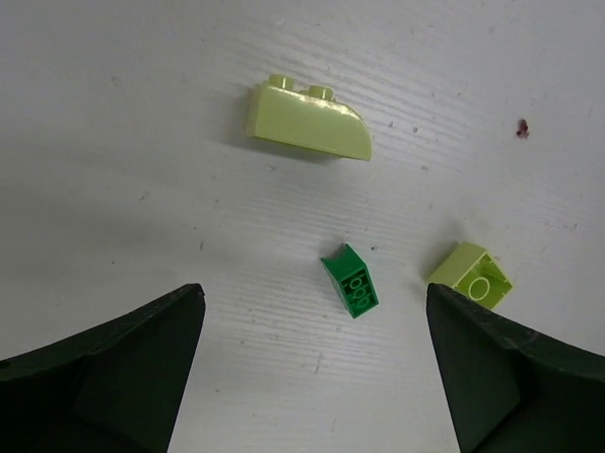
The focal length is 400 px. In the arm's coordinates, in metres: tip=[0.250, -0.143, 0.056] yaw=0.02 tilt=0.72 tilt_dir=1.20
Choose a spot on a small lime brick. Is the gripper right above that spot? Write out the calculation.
Small lime brick: at (470, 276)
Where the gripper would land: (285, 261)
Gap right in the picture ≈ 0.093 m
Gap up in the picture ≈ -0.012 m
Picture right, in the arm's axes = (cos(yaw), sin(yaw)) = (cos(0.02), sin(0.02)) = (1.000, 0.020)
Picture up, in the arm's axes = (-sin(yaw), cos(yaw)) = (-0.020, 1.000)
Move = gap right · picture right + gap up · picture up = 0.093 · (1.000, 0.020) + (-0.012) · (-0.020, 1.000) = (0.093, -0.010) m
Goal = tip + move = (0.250, -0.143) + (0.093, -0.010) = (0.343, -0.153) m
Distance to move = √(0.093² + (-0.010)²) = 0.094 m
Lined up (within 0.02 m)? 0.094 ≥ 0.02, so no
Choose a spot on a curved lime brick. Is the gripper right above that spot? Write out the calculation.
Curved lime brick: at (310, 122)
Where the gripper would land: (285, 261)
Gap right in the picture ≈ 0.004 m
Gap up in the picture ≈ 0.062 m
Picture right, in the arm's axes = (cos(yaw), sin(yaw)) = (cos(0.02), sin(0.02)) = (1.000, 0.020)
Picture up, in the arm's axes = (-sin(yaw), cos(yaw)) = (-0.020, 1.000)
Move = gap right · picture right + gap up · picture up = 0.004 · (1.000, 0.020) + 0.062 · (-0.020, 1.000) = (0.003, 0.062) m
Goal = tip + move = (0.250, -0.143) + (0.003, 0.062) = (0.253, -0.081) m
Distance to move = √(0.003² + 0.062²) = 0.062 m
Lined up (within 0.02 m)? 0.062 ≥ 0.02, so no
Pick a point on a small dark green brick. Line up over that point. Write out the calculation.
Small dark green brick: at (352, 283)
Where the gripper would land: (285, 261)
Gap right in the picture ≈ 0.030 m
Gap up in the picture ≈ -0.011 m
Picture right, in the arm's axes = (cos(yaw), sin(yaw)) = (cos(0.02), sin(0.02)) = (1.000, 0.020)
Picture up, in the arm's axes = (-sin(yaw), cos(yaw)) = (-0.020, 1.000)
Move = gap right · picture right + gap up · picture up = 0.030 · (1.000, 0.020) + (-0.011) · (-0.020, 1.000) = (0.030, -0.010) m
Goal = tip + move = (0.250, -0.143) + (0.030, -0.010) = (0.280, -0.153) m
Distance to move = √(0.030² + (-0.010)²) = 0.032 m
Lined up to begin with (within 0.02 m)? 0.032 ≥ 0.02, so no
